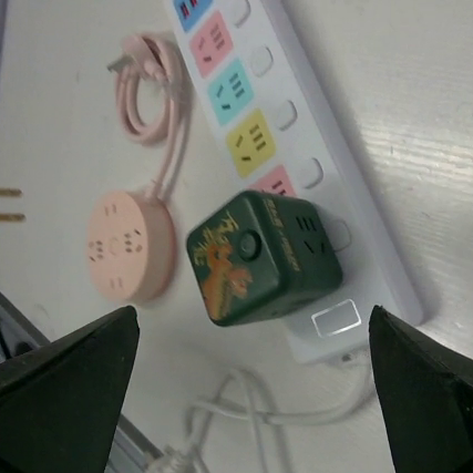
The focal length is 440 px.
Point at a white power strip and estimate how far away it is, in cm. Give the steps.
Pixel: (266, 108)
Opposite edges: (236, 184), (346, 143)
Apparent span = sqrt((346 - 236)^2 + (184 - 143)^2) = 117 px
Actual span: about 7.7 cm
Distance = focal length * actual span / apparent span = 440 * 7.7 / 117 = 29.0 cm
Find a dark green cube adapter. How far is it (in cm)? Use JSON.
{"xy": [261, 255], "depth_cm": 20.4}
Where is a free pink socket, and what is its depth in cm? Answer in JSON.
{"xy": [212, 43], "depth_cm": 30.2}
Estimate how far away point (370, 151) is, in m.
0.26
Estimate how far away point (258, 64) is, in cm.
27.7
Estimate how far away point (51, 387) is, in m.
0.09
